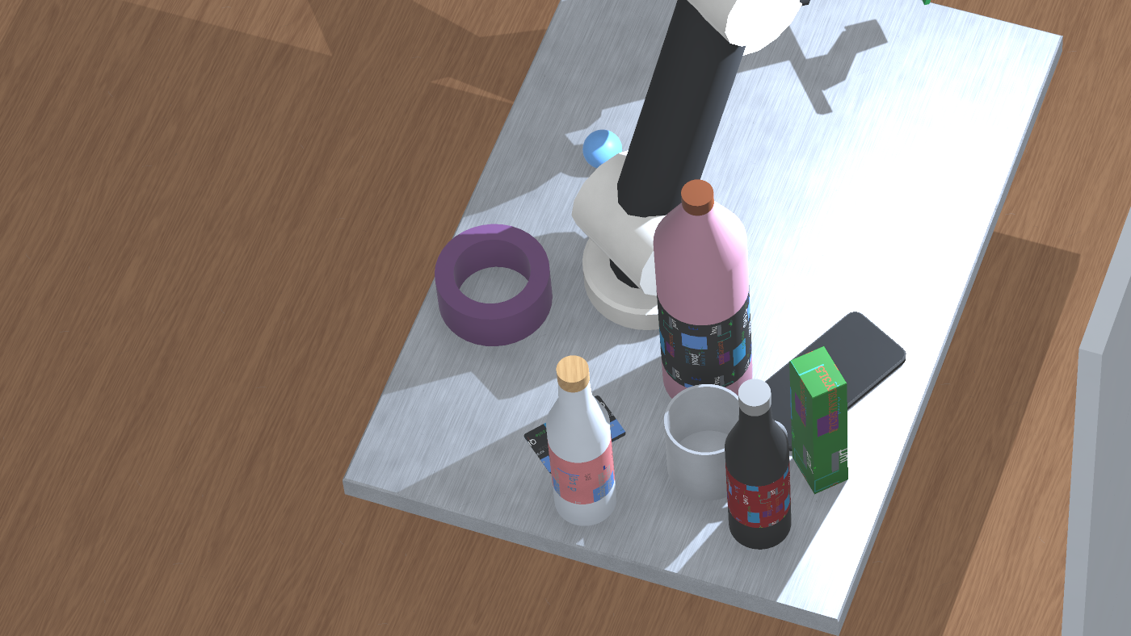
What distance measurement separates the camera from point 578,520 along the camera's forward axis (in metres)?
4.598

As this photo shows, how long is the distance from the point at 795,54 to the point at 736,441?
23.36 inches

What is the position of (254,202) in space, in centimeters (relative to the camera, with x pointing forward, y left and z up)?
(580.7, 37.7, 13.9)

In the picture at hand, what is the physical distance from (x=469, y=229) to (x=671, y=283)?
319 millimetres

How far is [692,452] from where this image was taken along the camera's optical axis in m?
4.545

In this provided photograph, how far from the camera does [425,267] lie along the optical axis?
225.99 inches

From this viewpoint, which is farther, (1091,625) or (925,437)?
(925,437)

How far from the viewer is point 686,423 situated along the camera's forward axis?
462.9 centimetres

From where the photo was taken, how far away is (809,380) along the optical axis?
4477mm

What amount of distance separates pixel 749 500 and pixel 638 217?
12.27 inches

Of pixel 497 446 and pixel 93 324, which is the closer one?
pixel 497 446

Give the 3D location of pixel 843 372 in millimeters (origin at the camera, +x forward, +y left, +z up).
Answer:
(4675, -271, -53)

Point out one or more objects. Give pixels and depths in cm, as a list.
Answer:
- mug [700,439]: 464.6 cm
- bottle [758,471]: 446.2 cm

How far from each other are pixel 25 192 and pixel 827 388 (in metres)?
1.648

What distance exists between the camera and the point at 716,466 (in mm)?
4561

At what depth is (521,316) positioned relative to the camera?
4.694m

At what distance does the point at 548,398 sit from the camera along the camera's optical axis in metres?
4.687

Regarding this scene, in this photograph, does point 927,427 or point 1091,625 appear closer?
point 1091,625
